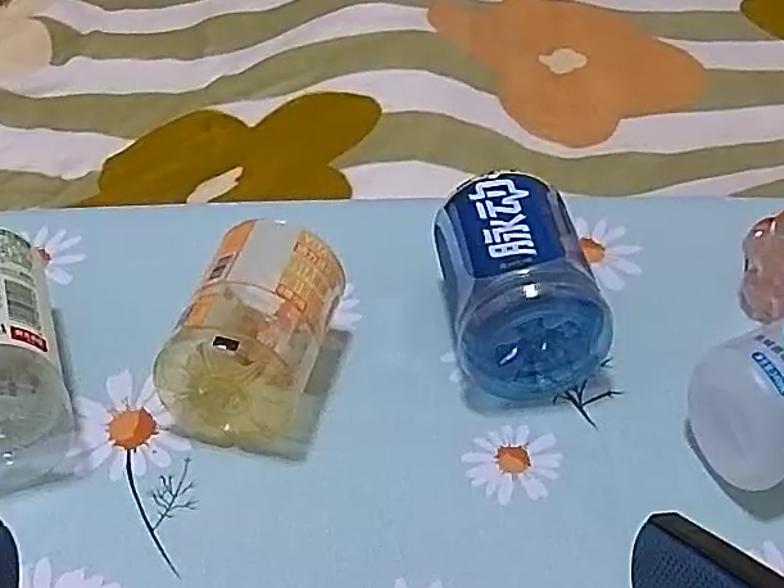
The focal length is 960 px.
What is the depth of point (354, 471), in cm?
38.1
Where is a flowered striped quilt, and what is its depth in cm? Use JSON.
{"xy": [294, 35], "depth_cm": 97.0}
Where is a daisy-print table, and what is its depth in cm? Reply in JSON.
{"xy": [422, 574], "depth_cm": 34.6}
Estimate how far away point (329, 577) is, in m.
0.346
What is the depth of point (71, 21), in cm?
106.2
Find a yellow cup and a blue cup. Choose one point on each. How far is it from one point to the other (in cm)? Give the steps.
Yellow cup: at (252, 333), depth ≈ 36.3 cm
Blue cup: at (521, 275), depth ≈ 37.5 cm
Gap across the image ≈ 10.8 cm
Depth gap = 37.5 - 36.3 = 1.2 cm
Straight-line distance = √(gap across the image² + depth gap²) = √(10.8² + 1.2²) = 10.9 cm
